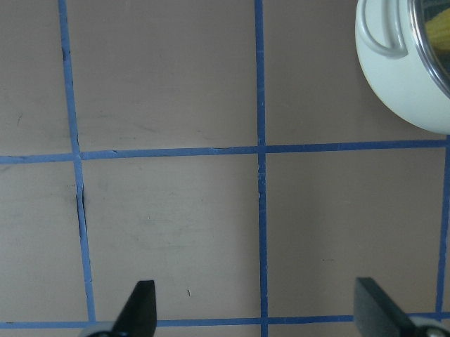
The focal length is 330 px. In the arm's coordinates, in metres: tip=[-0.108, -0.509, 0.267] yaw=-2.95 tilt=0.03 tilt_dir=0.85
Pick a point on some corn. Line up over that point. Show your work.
Corn: at (438, 26)
Spot straight below the gripper: (241, 188)
Gap right in the image ~ 0.193 m
Gap up in the image ~ 0.177 m
Image right, in the arm's axes = (cos(yaw), sin(yaw)) = (cos(-2.95), sin(-2.95)) = (-0.982, -0.190)
Image up, in the arm's axes = (-sin(yaw), cos(yaw)) = (0.190, -0.982)
Move = gap right * image right + gap up * image up = 0.193 * (-0.982, -0.190) + 0.177 * (0.190, -0.982) = (-0.156, -0.210) m
Target = tip + move = (-0.108, -0.509) + (-0.156, -0.210) = (-0.264, -0.719) m
Distance to move = sqrt((-0.156)**2 + (-0.210)**2) = 0.262 m
Lined up before moving (within 0.02 m)? 0.262 >= 0.02, so no
